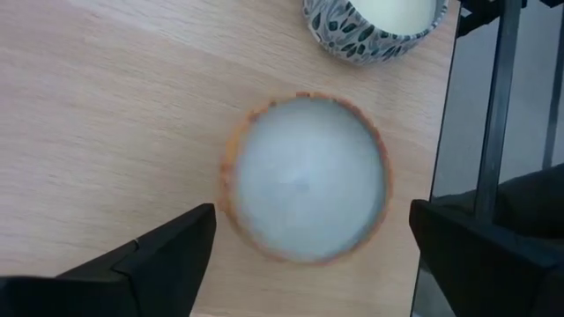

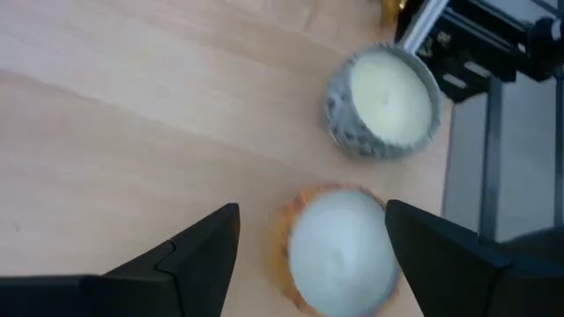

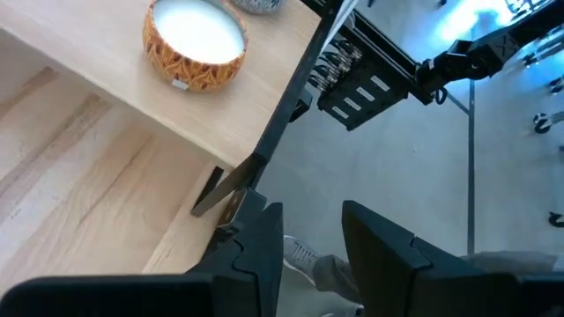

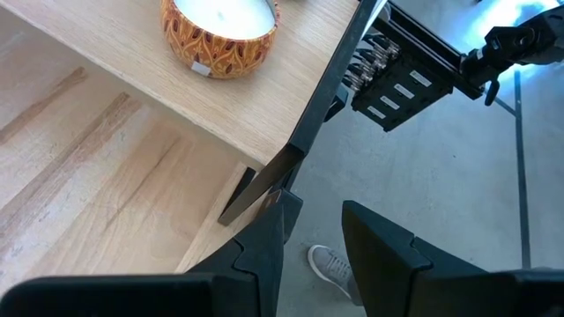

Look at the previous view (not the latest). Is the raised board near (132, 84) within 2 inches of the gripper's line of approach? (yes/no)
No

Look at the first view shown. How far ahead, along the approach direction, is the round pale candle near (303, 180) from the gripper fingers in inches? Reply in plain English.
0.9 inches.

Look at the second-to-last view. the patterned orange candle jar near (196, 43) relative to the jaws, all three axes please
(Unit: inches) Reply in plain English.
The fingertips need to go 2.5 inches left, 2.5 inches up and 3.5 inches forward.

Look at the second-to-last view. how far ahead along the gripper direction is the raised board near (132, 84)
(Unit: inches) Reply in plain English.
3.5 inches in the pointing direction.

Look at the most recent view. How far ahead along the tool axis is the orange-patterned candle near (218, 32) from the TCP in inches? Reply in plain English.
About 2.3 inches.

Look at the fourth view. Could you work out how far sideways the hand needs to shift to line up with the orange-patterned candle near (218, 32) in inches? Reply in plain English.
Should be 1.7 inches left.

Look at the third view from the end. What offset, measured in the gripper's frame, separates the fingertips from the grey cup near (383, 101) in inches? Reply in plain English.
The fingertips need to go 1.7 inches right, 1.3 inches up and 2.3 inches forward.

